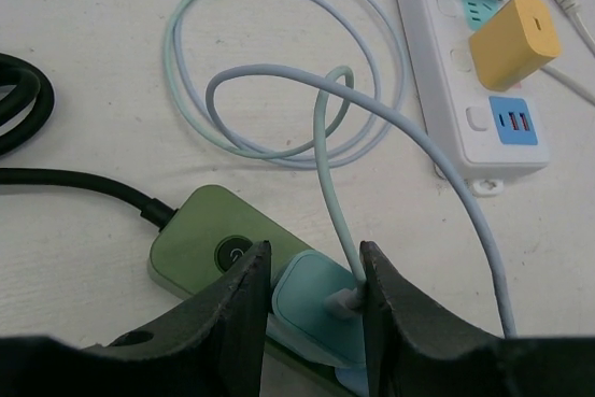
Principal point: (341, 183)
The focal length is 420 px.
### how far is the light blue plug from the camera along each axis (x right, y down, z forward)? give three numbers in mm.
(-9, 43, 137)

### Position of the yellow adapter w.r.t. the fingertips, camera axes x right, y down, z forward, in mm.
(109, -107, 92)

